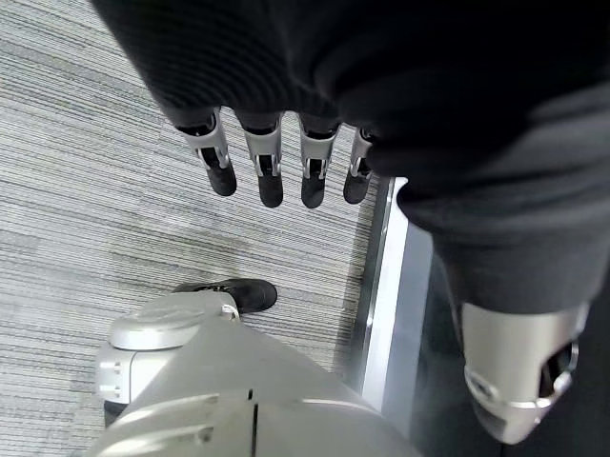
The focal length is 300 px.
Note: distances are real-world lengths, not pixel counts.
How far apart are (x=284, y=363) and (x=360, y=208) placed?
0.484 metres

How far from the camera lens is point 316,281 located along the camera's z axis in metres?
0.535

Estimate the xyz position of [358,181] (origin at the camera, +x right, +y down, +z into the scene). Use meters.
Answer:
(0.027, -0.037, 0.171)

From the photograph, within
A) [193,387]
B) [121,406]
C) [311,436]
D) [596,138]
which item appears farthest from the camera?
[121,406]

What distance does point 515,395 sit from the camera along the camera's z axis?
7.5cm

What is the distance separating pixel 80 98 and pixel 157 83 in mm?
518

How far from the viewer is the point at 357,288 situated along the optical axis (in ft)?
1.829

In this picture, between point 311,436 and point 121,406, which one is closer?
point 311,436

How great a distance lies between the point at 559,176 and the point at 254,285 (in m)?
0.477

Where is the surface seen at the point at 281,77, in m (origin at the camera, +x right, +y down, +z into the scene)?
(-0.007, -0.039, 0.070)

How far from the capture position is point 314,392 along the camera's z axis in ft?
0.278

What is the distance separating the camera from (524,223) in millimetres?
51

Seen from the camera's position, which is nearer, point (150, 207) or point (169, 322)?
point (169, 322)

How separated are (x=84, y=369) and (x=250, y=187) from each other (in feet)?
1.225

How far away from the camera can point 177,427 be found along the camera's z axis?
0.070m

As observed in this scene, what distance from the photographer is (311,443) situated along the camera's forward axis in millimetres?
63

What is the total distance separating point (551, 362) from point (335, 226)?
485 mm

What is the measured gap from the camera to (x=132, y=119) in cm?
47.0

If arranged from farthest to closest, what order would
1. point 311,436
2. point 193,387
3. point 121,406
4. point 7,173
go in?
point 7,173
point 121,406
point 193,387
point 311,436

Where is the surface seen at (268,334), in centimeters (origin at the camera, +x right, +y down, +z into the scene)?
(-7.4, 15.2, 50.8)

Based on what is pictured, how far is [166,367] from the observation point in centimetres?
12.6

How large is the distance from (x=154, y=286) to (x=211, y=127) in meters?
0.419

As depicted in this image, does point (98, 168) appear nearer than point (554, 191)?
No
